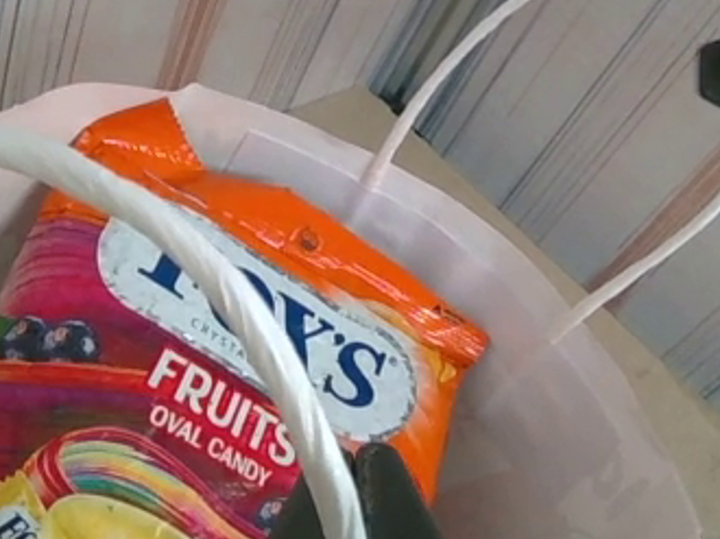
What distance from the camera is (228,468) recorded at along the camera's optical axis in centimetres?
21.4

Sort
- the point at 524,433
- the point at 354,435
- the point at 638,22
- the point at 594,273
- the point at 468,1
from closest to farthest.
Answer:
the point at 354,435 → the point at 524,433 → the point at 638,22 → the point at 468,1 → the point at 594,273

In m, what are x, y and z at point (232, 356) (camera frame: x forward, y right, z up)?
(0.224, -0.033, -0.022)

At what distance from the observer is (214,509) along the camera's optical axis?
208 mm

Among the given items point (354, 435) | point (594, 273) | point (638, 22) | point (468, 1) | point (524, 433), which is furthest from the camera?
point (594, 273)

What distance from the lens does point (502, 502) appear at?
0.270 metres

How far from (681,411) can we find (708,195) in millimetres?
168

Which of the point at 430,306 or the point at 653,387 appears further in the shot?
the point at 653,387

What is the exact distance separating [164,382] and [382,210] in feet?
0.296

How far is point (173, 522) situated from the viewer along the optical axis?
0.663ft

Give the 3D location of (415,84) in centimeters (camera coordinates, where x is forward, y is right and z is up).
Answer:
(76.3, 5.0, 16.9)

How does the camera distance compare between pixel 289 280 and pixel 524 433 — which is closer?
pixel 289 280

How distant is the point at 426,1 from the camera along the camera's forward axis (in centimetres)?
70.4

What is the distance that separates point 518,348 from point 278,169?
3.58 inches

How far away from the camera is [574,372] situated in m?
0.250

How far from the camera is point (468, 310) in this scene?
0.892 ft

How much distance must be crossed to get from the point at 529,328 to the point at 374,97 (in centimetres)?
51.0

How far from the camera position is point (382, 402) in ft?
0.800

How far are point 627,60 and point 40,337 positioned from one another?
1.872 feet

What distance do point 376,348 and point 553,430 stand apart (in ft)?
0.190

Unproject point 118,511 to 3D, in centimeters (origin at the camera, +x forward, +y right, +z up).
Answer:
(19.8, -5.5, -5.5)

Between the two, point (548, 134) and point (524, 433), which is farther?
point (548, 134)

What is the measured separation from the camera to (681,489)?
218mm
